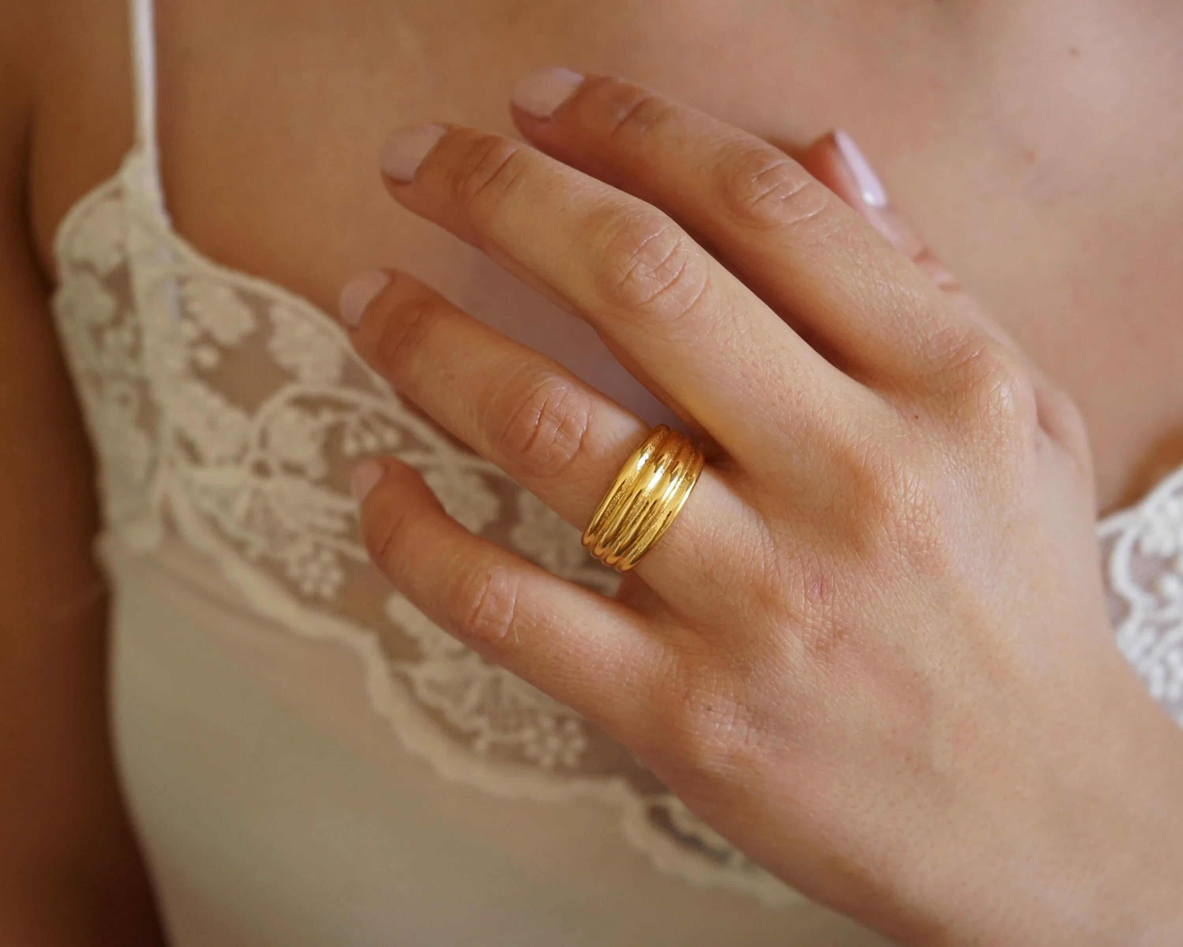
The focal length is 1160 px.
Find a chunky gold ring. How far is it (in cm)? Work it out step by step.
Location: (644, 498)
Opposite edges: (601, 561), (685, 436)
Apparent size = sqrt((685 - 601)^2 + (561 - 436)^2) = 151 px
Actual size: about 1.9 cm
Depth = focal length * actual size / apparent size = 1160 * 1.9 / 151 = 14.6 cm
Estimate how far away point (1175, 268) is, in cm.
18.4
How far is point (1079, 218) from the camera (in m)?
0.181
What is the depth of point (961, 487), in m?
0.155
